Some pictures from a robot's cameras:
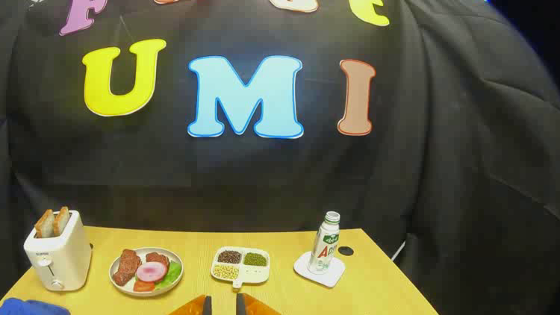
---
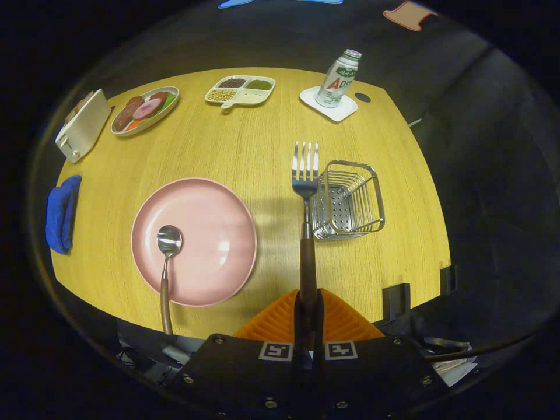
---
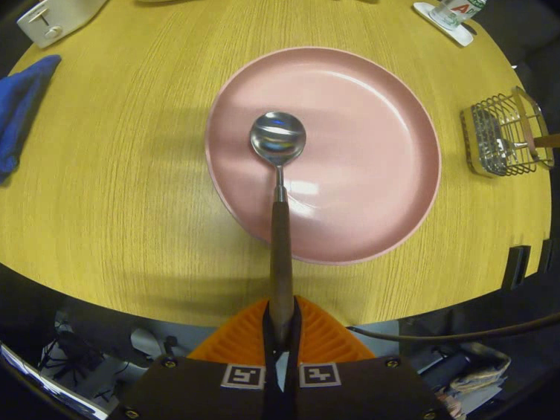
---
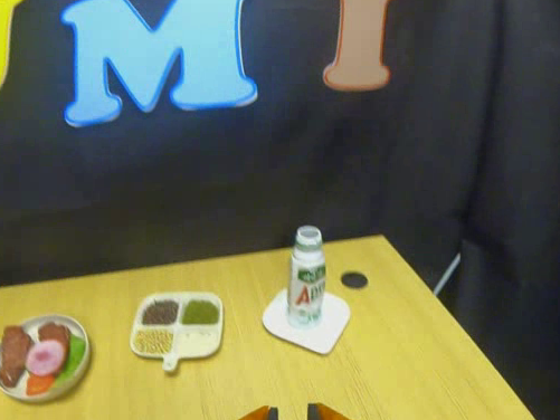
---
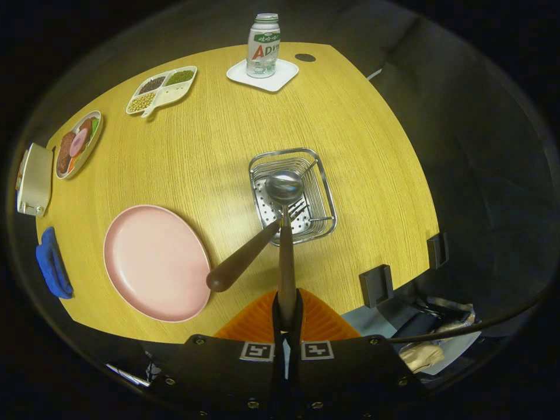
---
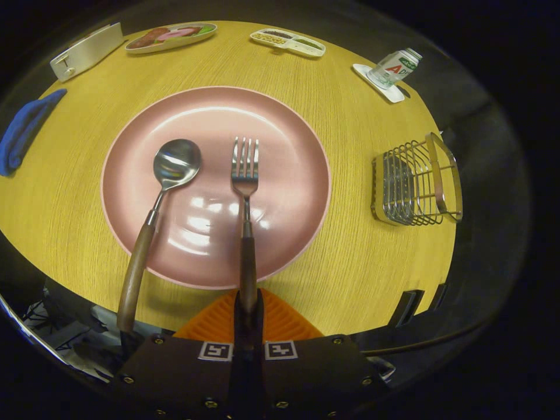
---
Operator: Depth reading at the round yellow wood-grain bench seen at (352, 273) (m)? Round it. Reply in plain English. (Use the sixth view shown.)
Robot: Maybe 0.21 m.
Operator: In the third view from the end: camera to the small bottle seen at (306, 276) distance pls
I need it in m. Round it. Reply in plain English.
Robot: I'd say 0.54 m.
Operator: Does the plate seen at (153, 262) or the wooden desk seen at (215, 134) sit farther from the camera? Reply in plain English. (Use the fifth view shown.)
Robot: The wooden desk is deeper.
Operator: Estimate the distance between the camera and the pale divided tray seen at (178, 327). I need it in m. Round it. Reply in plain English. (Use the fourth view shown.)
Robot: 0.57 m.
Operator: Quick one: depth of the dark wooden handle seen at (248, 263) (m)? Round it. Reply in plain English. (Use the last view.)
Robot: It's about 0.13 m away.
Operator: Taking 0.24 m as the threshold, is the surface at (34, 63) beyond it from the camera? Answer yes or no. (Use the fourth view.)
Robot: Yes.
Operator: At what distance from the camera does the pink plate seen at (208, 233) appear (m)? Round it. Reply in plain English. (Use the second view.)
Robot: 0.28 m or so.
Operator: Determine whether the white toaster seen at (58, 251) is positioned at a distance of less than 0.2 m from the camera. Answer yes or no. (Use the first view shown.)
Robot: No.
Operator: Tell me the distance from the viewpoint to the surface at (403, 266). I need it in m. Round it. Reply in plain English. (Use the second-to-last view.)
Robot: It's roughly 0.30 m from the lens.
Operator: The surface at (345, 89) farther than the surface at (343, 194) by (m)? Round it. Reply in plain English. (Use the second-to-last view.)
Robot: The gap is 0.05 m.
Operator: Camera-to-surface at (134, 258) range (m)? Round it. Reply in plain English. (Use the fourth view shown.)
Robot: About 0.74 m from the camera.
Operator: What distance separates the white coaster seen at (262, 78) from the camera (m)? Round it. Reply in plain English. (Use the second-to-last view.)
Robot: Around 0.32 m.
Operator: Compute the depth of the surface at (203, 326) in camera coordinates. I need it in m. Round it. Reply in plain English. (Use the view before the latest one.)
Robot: 0.24 m or so.
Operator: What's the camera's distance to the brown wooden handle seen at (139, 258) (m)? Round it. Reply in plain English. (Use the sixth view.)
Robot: Approximately 0.11 m.
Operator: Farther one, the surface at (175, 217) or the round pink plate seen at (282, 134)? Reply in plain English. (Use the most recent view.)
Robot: The round pink plate seen at (282, 134) lies farther out.
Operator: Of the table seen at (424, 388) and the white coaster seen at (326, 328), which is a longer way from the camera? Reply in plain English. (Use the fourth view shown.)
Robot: The white coaster is more distant.
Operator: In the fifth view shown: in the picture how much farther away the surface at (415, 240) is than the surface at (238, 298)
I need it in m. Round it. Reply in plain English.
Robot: Roughly 0.06 m farther from the camera.
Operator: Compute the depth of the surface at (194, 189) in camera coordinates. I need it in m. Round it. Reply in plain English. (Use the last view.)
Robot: Maybe 0.16 m.
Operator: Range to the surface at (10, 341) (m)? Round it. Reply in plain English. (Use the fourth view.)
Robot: Around 0.46 m.
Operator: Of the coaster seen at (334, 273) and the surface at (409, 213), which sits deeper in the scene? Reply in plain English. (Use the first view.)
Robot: The surface at (409, 213) is further away.
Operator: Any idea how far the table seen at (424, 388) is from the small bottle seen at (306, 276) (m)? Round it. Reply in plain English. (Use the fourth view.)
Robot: The distance is about 0.29 m.
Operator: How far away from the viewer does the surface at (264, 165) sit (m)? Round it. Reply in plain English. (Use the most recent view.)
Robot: 0.18 m.
